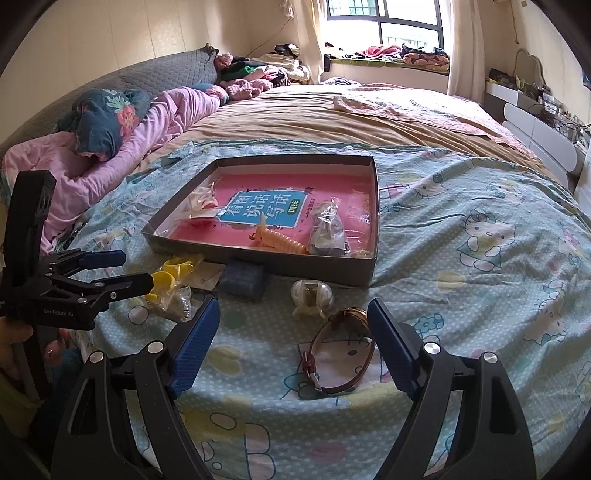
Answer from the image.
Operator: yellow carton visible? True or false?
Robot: False
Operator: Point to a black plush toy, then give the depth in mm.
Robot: Not in the image
Operator: How far is the small dark blue box from me, looking through this camera? Measure in mm. Leave out the unit.
Robot: 213
